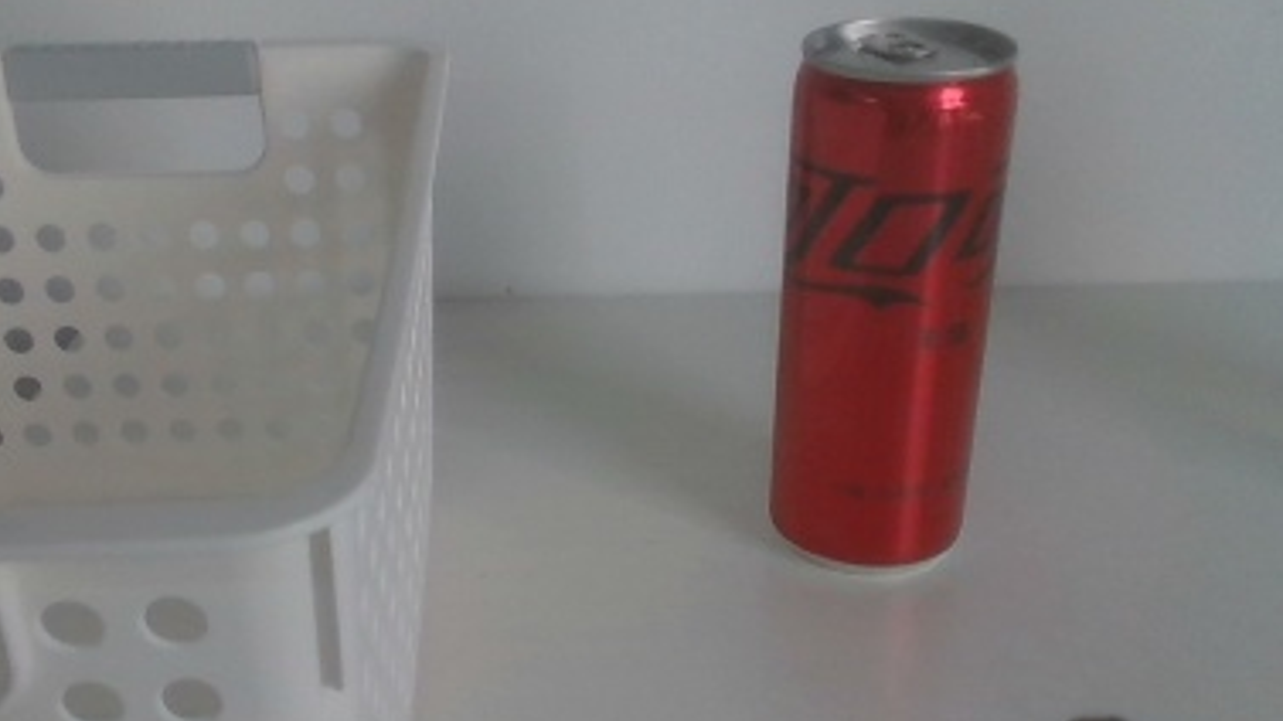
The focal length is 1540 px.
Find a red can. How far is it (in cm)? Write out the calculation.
Pixel: (889, 294)
Edge pixels: (785, 282), (988, 302)
Span in pixels = √((988 - 785)² + (302 - 282)²) = 204 px
Actual span ≈ 5.3 cm
Distance = focal length × actual span / span in pixels = 1540 × 5.3 / 204 = 40.0 cm
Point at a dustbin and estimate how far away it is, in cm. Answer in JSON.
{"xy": [131, 355], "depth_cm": 48.3}
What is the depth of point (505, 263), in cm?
64.6
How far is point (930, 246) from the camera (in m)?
0.393
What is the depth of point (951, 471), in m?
0.438
